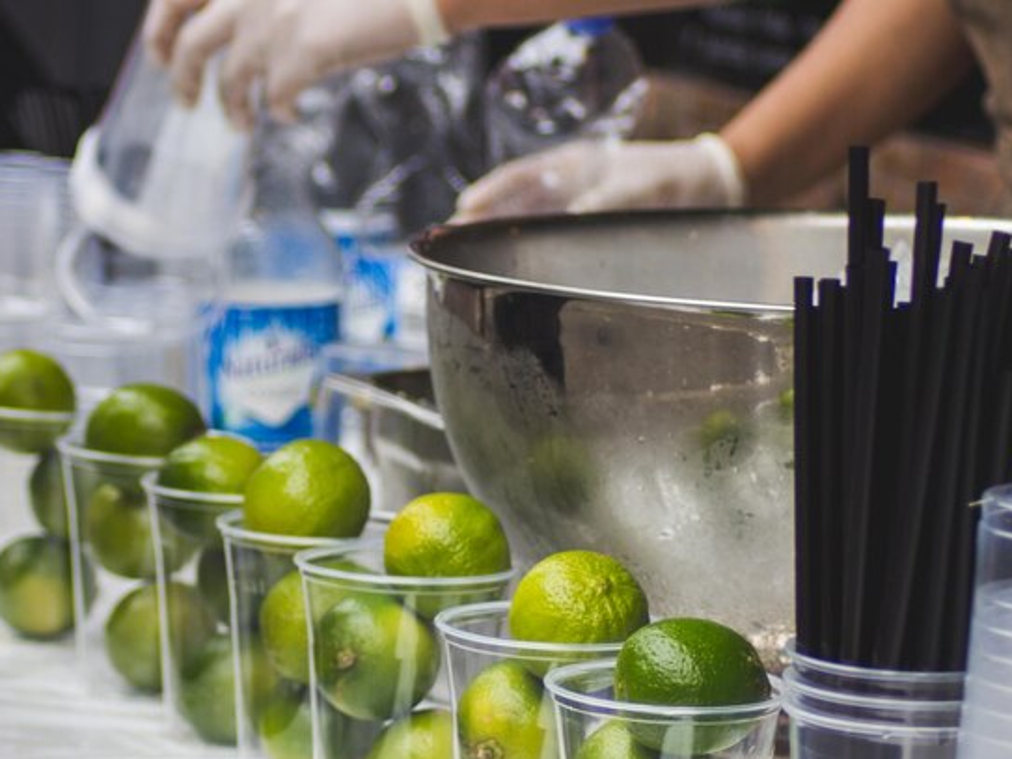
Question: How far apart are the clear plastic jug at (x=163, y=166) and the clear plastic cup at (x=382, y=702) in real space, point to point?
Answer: I'd say 0.61 m.

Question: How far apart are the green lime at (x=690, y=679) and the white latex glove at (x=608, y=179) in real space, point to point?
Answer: I'd say 0.81 m.

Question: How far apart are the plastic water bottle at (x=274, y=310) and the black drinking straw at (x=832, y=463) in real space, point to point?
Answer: I'd say 0.59 m.

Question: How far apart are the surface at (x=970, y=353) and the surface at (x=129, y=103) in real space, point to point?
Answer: I'd say 0.78 m.

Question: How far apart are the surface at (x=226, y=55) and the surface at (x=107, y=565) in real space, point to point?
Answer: I'd say 0.40 m.

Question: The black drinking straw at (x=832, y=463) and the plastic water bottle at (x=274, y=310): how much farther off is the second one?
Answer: About 0.53 m further away.

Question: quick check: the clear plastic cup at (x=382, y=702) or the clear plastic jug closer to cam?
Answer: The clear plastic cup, I think.

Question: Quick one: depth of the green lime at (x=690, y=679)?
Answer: It's roughly 1.06 m from the lens.

